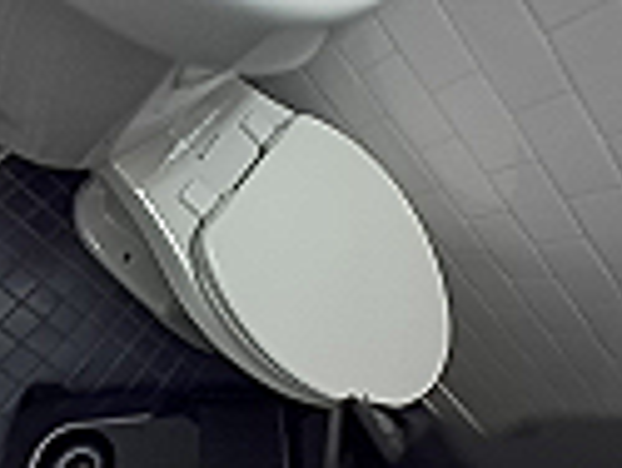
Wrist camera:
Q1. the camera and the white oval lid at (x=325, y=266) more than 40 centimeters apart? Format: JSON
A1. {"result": true}

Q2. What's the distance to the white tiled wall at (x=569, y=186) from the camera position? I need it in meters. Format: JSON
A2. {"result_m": 0.629}

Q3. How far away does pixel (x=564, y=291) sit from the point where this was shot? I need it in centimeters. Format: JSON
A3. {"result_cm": 76.8}

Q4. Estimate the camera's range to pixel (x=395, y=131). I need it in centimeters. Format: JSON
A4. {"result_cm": 70.9}

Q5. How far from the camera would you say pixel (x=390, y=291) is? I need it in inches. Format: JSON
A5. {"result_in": 26.0}

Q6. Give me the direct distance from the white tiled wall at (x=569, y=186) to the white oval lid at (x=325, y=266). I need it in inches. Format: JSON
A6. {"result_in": 13.8}

